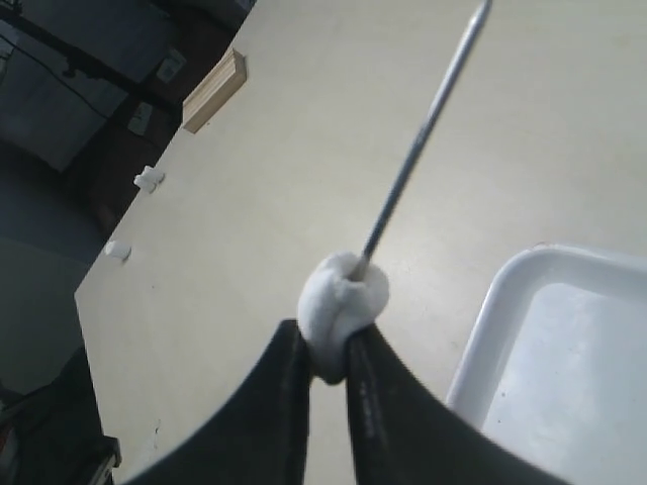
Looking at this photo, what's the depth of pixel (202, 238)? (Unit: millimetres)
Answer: 523 mm
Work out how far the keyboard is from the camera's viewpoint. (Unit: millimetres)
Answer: I can't tell, because I don't see any keyboard.
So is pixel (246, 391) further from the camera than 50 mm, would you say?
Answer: Yes
